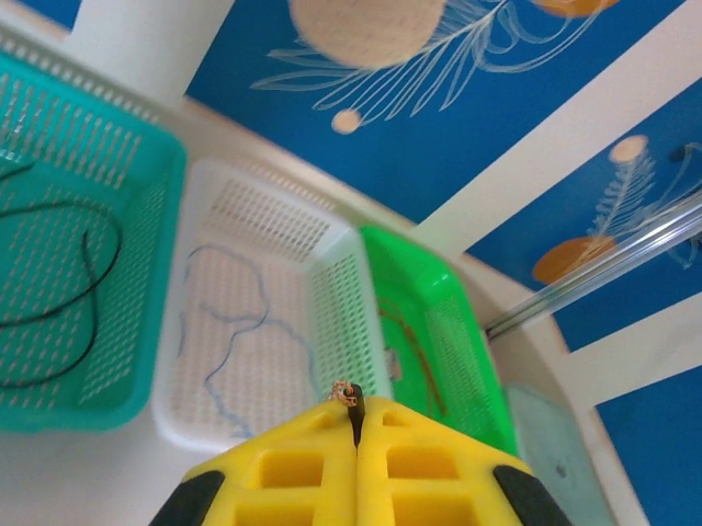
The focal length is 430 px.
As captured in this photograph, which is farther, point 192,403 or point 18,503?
point 192,403

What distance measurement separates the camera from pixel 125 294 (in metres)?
0.413

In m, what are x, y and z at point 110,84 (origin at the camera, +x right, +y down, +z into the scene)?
(-0.288, -0.212, 0.509)

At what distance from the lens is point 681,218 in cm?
77.8

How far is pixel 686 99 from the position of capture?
606 mm

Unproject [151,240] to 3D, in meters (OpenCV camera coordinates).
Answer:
(-0.199, -0.022, 0.428)

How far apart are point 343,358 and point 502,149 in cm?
38.5

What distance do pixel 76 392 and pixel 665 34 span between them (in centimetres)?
76.9

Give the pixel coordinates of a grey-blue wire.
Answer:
(264,318)

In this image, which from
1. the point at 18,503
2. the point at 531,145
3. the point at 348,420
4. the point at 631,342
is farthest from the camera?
the point at 631,342

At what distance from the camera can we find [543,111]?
1.960 ft

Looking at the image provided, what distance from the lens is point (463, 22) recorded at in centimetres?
49.6

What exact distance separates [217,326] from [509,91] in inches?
19.01

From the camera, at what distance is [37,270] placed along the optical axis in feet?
1.385

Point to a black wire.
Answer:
(117,250)

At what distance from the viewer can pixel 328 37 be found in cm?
49.5

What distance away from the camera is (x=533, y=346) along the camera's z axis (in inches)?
37.31

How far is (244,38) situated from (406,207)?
351 mm

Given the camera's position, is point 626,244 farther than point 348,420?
Yes
